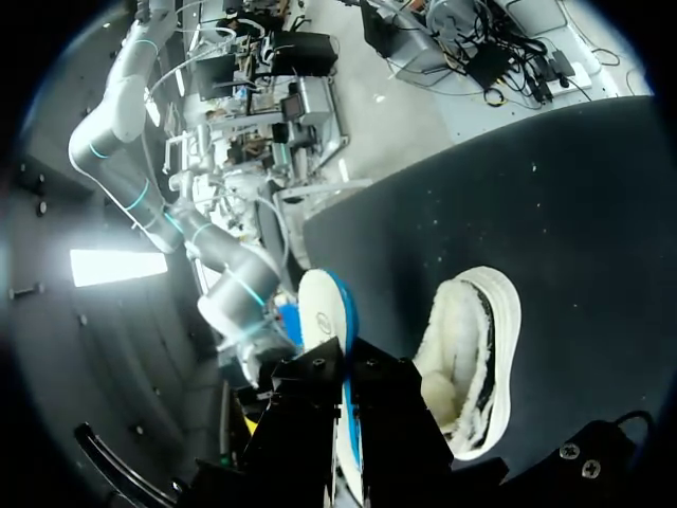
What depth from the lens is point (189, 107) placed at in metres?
3.06

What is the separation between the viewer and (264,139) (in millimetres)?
2951

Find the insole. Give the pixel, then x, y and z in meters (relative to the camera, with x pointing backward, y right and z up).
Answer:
[317,313], at (-0.126, -0.015, -0.031)

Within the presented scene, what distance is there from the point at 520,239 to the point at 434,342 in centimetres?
12.5

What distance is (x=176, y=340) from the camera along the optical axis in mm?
3094

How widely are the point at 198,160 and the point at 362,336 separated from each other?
1657 millimetres

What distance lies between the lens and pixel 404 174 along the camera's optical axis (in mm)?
252

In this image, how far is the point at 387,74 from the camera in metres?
0.99

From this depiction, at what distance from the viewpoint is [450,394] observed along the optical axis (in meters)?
0.20

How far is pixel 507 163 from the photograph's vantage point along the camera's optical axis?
134 mm

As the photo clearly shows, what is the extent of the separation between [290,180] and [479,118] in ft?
9.03

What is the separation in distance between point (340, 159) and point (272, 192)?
0.82 metres

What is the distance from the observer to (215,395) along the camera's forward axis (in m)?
3.21

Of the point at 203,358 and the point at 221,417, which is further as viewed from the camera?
the point at 203,358

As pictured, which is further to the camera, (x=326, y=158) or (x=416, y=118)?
(x=326, y=158)

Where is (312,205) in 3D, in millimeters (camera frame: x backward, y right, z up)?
(-2241, -328, 556)

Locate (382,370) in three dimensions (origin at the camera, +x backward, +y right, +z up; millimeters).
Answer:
(-83, 15, -45)
